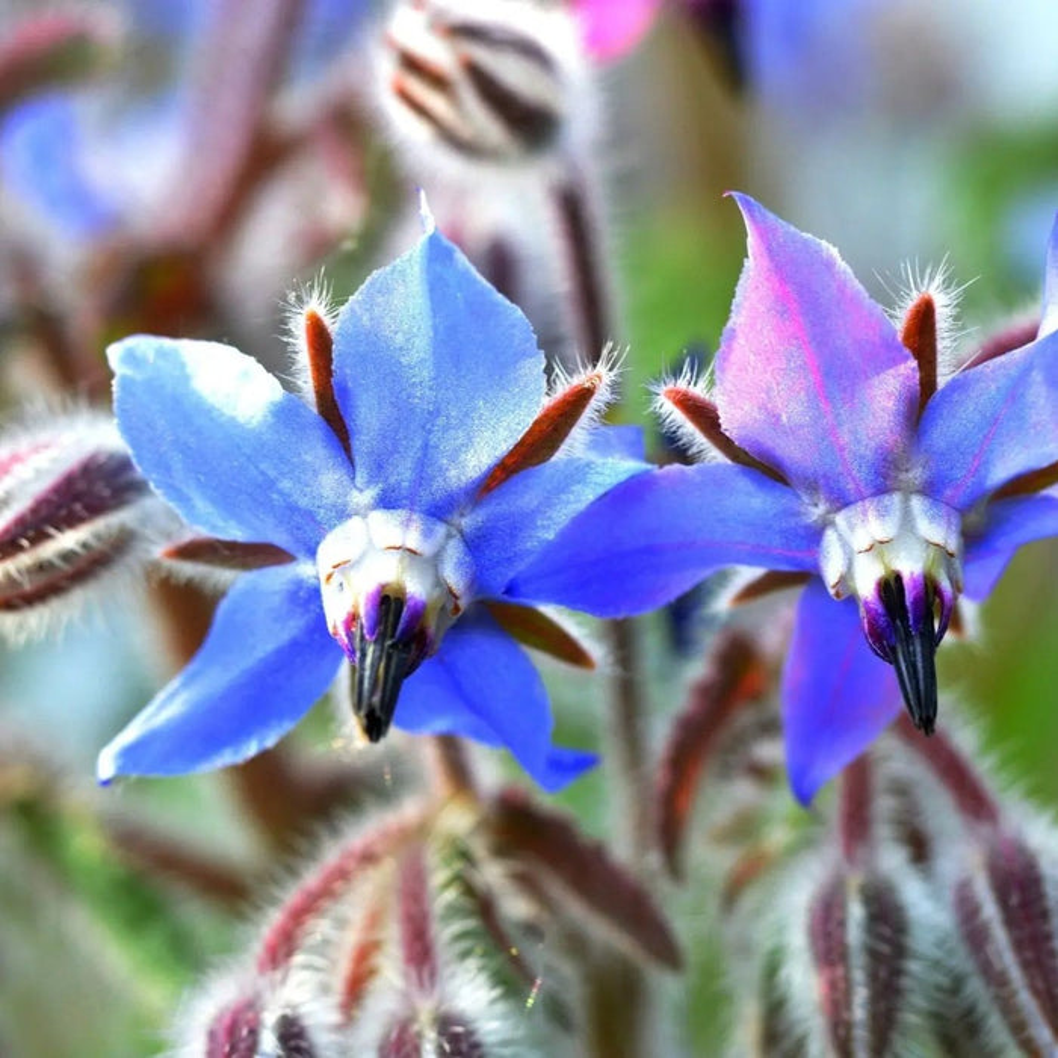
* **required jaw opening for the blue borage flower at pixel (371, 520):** 25 mm.
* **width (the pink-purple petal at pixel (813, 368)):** 9 mm.
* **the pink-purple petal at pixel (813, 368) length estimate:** 14 mm.
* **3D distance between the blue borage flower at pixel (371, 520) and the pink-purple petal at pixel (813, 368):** 22 mm.
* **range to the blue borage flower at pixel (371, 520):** 135 mm.
